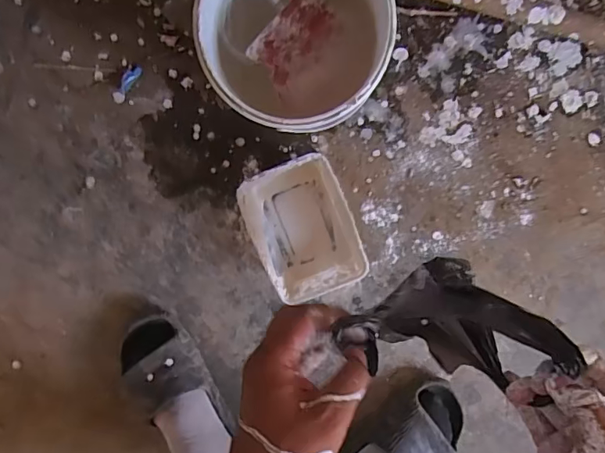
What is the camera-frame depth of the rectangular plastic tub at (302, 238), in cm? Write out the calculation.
Edge pixels: (275, 166), (329, 293)
Physical size across the view ≈ 18.0 cm
Size in the image = sqrt((329 - 275)^2 + (293 - 166)^2) = 138 px
Focal length ≈ 490 px
Depth = focal length * physical size / size in the image = 490 * 18.0 / 138 = 63.9 cm
